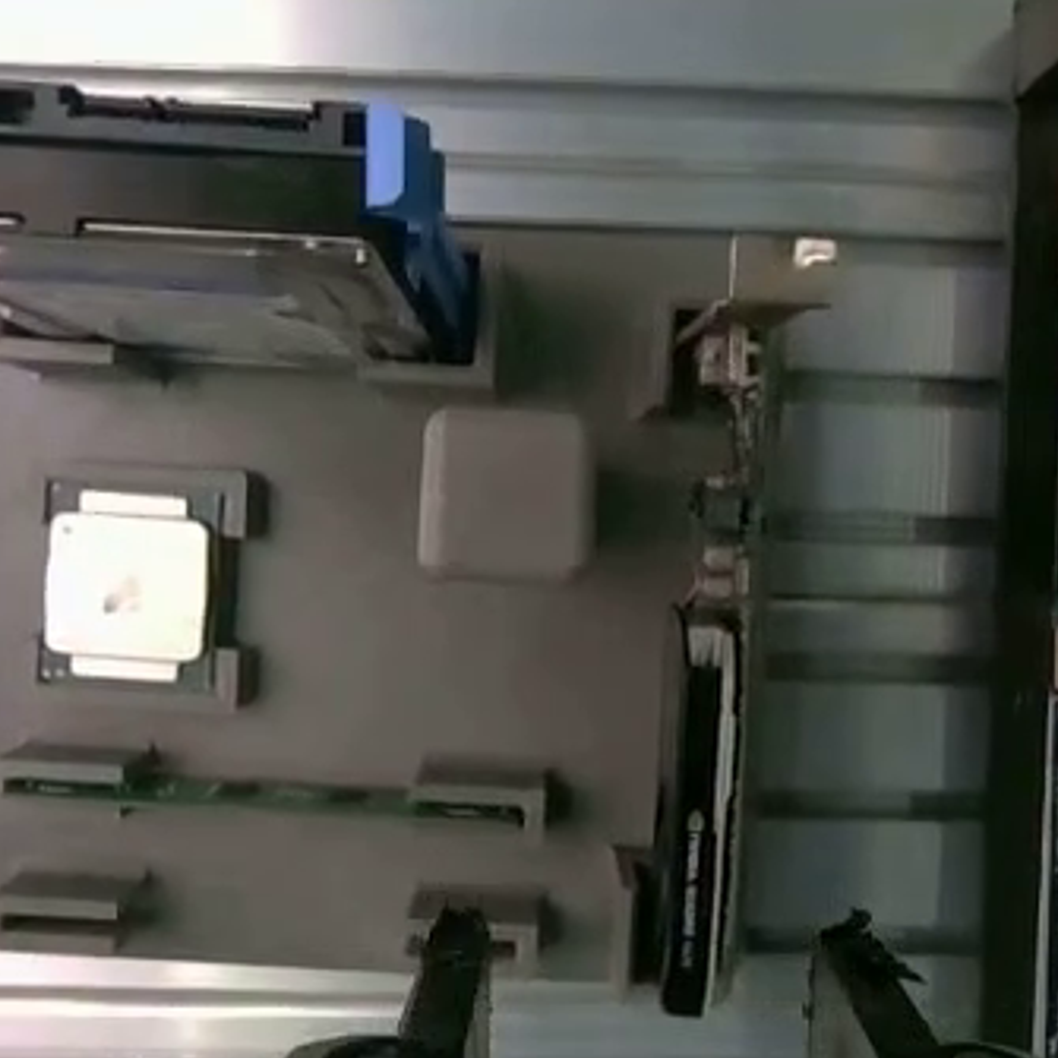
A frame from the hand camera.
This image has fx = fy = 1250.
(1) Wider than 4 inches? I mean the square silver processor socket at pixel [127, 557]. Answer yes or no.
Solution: no
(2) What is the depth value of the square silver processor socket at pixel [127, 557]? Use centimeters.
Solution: approximately 32.8 centimeters
